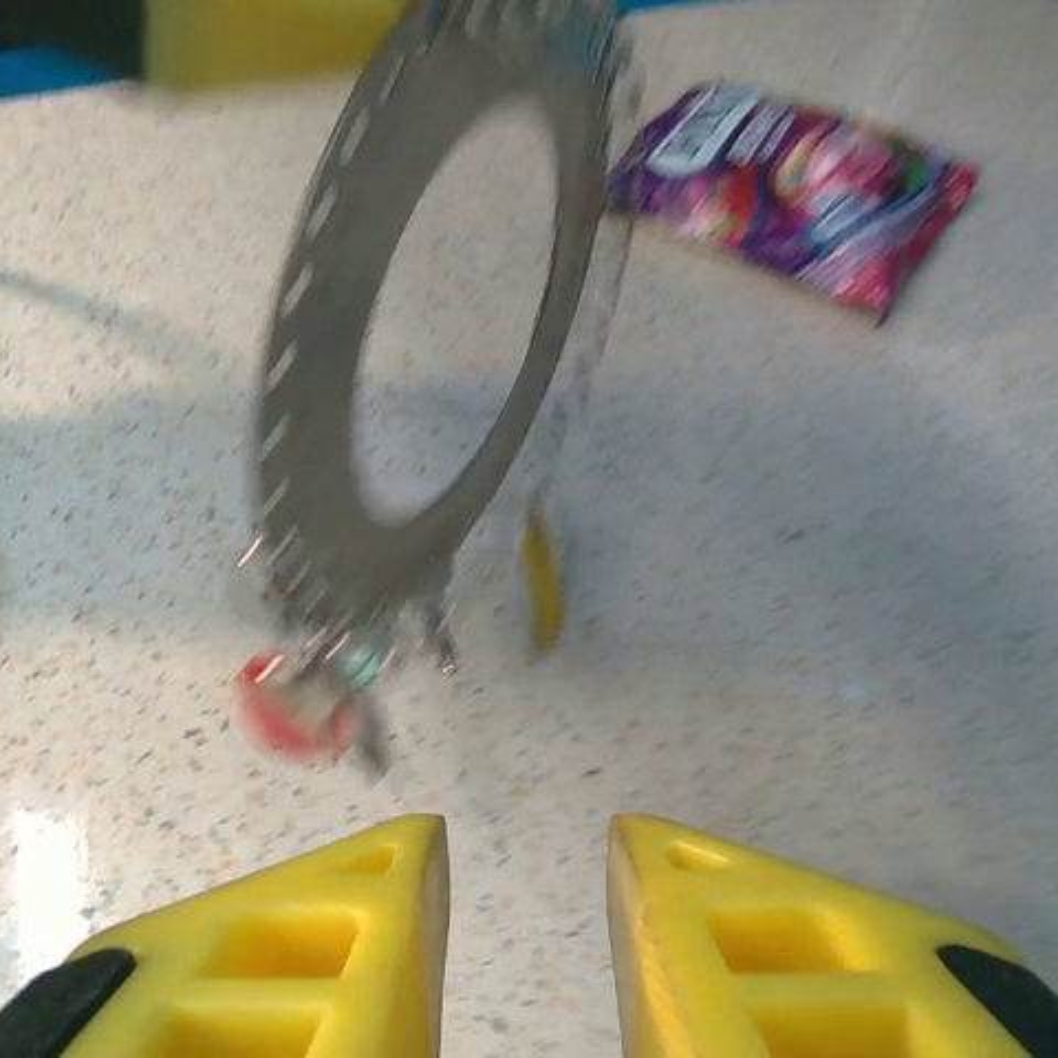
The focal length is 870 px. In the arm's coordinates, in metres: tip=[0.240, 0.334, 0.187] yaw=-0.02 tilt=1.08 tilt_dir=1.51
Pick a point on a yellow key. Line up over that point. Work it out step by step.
Yellow key: pixel (543, 585)
Going straight down, the gripper lands at: (486, 1033)
Offset right in the picture ≈ 0.018 m
Offset up in the picture ≈ 0.141 m
Picture right, in the arm's axes = (cos(yaw), sin(yaw)) = (cos(-0.02), sin(-0.02)) = (1.000, -0.020)
Picture up, in the arm's axes = (-sin(yaw), cos(yaw)) = (0.020, 1.000)
Move = offset right × picture right + offset up × picture up = 0.018 × (1.000, -0.020) + 0.141 × (0.020, 1.000) = (0.021, 0.141) m
New position = tip + move = (0.240, 0.334) + (0.021, 0.141) = (0.261, 0.475) m
Length of the move = √(0.021² + 0.141²) = 0.143 m
Lined up before the move (within 0.02 m)? 0.143 ≥ 0.02, so no
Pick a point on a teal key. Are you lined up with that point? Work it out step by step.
Teal key: pixel (358, 655)
Going straight down, the gripper lands at: (486, 1033)
Offset right in the picture ≈ -0.029 m
Offset up in the picture ≈ 0.054 m
Picture right, in the arm's axes = (cos(yaw), sin(yaw)) = (cos(-0.02), sin(-0.02)) = (1.000, -0.020)
Picture up, in the arm's axes = (-sin(yaw), cos(yaw)) = (0.020, 1.000)
Move = offset right × picture right + offset up × picture up = -0.029 × (1.000, -0.020) + 0.054 × (0.020, 1.000) = (-0.028, 0.055) m
New position = tip + move = (0.240, 0.334) + (-0.028, 0.055) = (0.212, 0.389) m
Length of the move = √((-0.028)² + 0.055²) = 0.062 m
Lined up (within 0.02 m)? 0.062 ≥ 0.02, so no
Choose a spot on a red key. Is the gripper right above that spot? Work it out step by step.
Red key: pixel (296, 706)
Going straight down, the gripper lands at: (486, 1033)
Offset right in the picture ≈ -0.042 m
Offset up in the picture ≈ 0.048 m
Picture right, in the arm's axes = (cos(yaw), sin(yaw)) = (cos(-0.02), sin(-0.02)) = (1.000, -0.020)
Picture up, in the arm's axes = (-sin(yaw), cos(yaw)) = (0.020, 1.000)
Move = offset right × picture right + offset up × picture up = -0.042 × (1.000, -0.020) + 0.048 × (0.020, 1.000) = (-0.041, 0.049) m
New position = tip + move = (0.240, 0.334) + (-0.041, 0.049) = (0.199, 0.383) m
Length of the move = √((-0.041)² + 0.049²) = 0.064 m
Lined up (within 0.02 m)? 0.064 ≥ 0.02, so no
